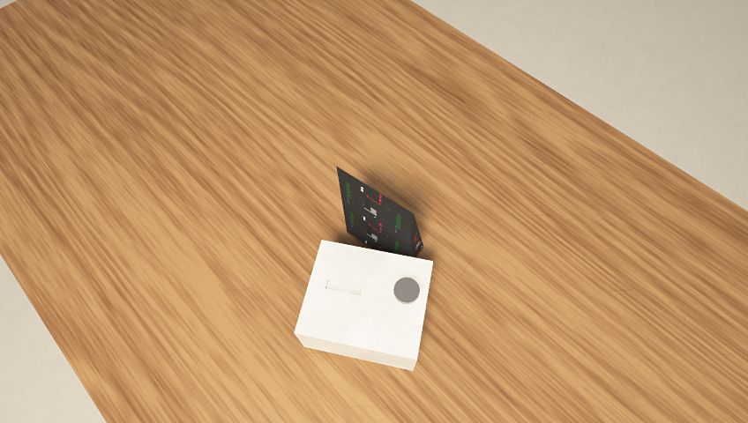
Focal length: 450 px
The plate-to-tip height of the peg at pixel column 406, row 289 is 7 millimeters.
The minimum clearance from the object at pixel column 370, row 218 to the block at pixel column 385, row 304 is 8 millimeters.
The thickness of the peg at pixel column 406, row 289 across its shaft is 27 millimeters.
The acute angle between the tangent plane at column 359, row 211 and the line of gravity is 0 degrees.
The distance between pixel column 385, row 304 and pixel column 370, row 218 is 95 millimeters.
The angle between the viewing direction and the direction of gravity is 28 degrees.
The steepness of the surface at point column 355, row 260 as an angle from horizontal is 0 degrees.
